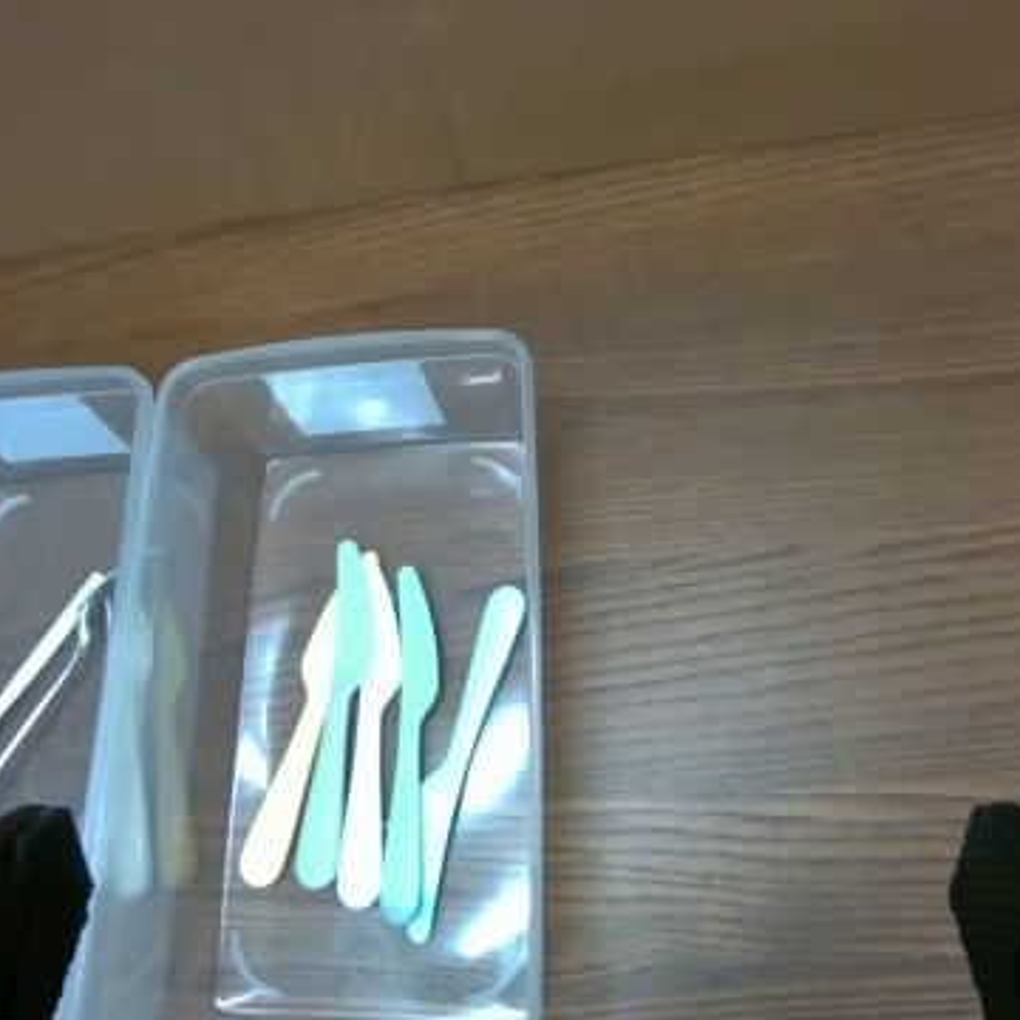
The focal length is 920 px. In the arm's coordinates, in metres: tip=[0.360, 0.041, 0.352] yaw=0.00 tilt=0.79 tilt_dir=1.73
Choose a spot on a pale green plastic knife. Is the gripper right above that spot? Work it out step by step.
Pale green plastic knife: at (324, 811)
Spot straight below the gripper: (632, 846)
Gap right in the picture: about -0.151 m
Gap up in the picture: about 0.016 m
Picture right, in the arm's axes = (cos(yaw), sin(yaw)) = (cos(0.00), sin(0.00)) = (1.000, 0.000)
Picture up, in the arm's axes = (-sin(yaw), cos(yaw)) = (0.000, 1.000)
Move = gap right * picture right + gap up * picture up = -0.151 * (1.000, 0.000) + 0.016 * (0.000, 1.000) = (-0.151, 0.016) m
Target = tip + move = (0.360, 0.041) + (-0.151, 0.016) = (0.209, 0.057) m
Distance to move = sqrt((-0.151)^2 + 0.016^2) = 0.152 m
Lined up (within 0.02 m)? 0.152 >= 0.02, so no
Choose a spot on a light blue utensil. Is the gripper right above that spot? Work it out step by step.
Light blue utensil: at (505, 607)
Spot straight below the gripper: (632, 846)
Gap right in the picture: about -0.060 m
Gap up in the picture: about 0.116 m
Picture right, in the arm's axes = (cos(yaw), sin(yaw)) = (cos(0.00), sin(0.00)) = (1.000, 0.000)
Picture up, in the arm's axes = (-sin(yaw), cos(yaw)) = (0.000, 1.000)
Move = gap right * picture right + gap up * picture up = -0.060 * (1.000, 0.000) + 0.116 * (0.000, 1.000) = (-0.060, 0.116) m
Target = tip + move = (0.360, 0.041) + (-0.060, 0.116) = (0.300, 0.157) m
Distance to move = sqrt((-0.060)^2 + 0.116^2) = 0.131 m
Lined up (within 0.02 m)? 0.131 >= 0.02, so no
